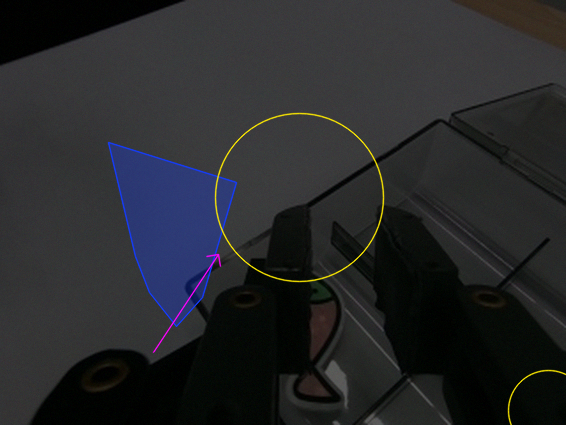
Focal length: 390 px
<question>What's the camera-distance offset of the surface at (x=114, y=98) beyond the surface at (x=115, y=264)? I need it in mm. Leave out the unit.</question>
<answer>77</answer>
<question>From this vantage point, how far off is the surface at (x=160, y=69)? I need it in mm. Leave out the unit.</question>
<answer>275</answer>
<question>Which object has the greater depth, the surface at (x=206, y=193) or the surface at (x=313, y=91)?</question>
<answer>surface at (x=313, y=91)</answer>
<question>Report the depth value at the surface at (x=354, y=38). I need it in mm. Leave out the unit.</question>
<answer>284</answer>
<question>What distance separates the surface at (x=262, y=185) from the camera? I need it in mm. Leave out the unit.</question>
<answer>204</answer>
